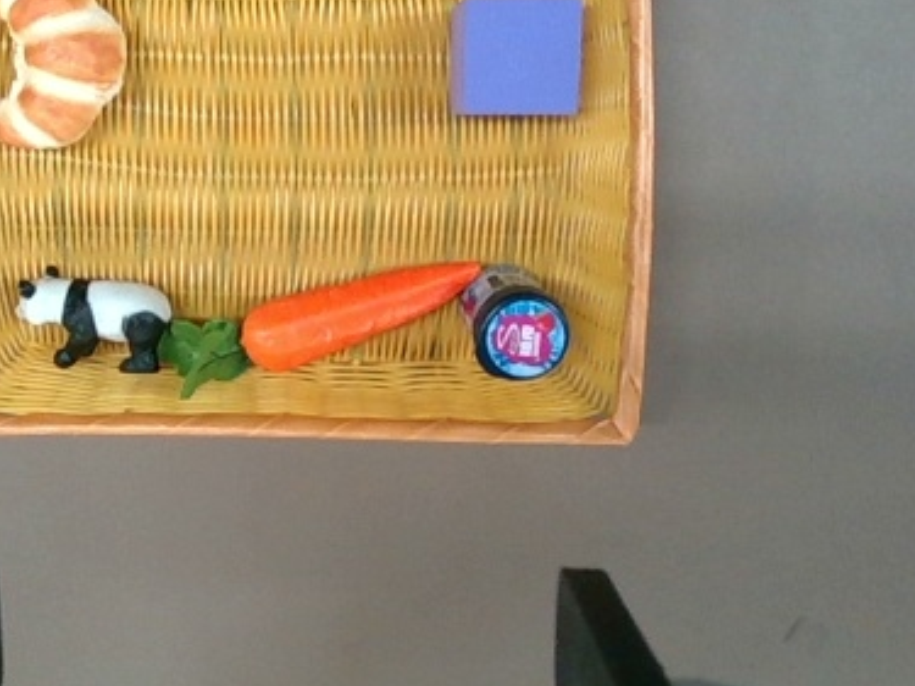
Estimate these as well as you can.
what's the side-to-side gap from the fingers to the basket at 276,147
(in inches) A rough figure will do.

Roughly 1 in to the left.

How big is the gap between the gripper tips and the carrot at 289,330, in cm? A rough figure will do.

Around 38 cm to the carrot at 289,330.

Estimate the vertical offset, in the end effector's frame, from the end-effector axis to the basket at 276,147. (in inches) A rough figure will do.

You'd move 4 in up.

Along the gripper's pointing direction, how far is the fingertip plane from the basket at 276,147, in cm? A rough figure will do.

It's 41 cm.

